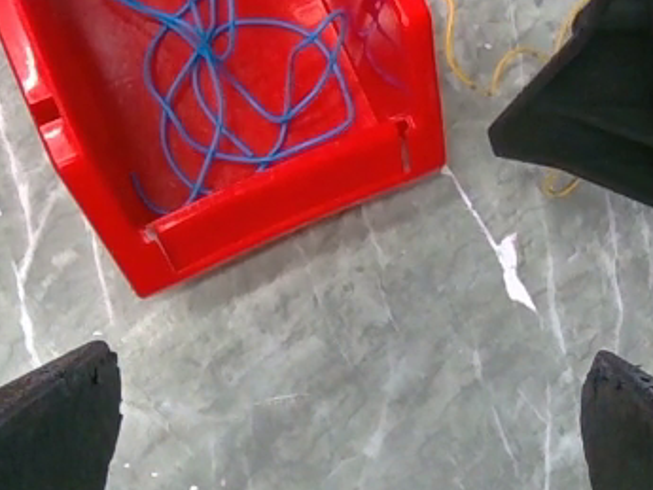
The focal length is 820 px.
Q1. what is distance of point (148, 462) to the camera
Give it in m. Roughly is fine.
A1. around 0.31 m

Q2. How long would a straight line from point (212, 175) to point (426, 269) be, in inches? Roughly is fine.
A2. around 4 in

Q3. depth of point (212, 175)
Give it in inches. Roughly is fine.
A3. around 13 in

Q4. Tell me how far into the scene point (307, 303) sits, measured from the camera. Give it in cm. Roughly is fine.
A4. around 32 cm

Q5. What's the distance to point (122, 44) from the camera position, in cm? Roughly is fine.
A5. around 32 cm

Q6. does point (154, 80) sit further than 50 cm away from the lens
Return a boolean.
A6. false

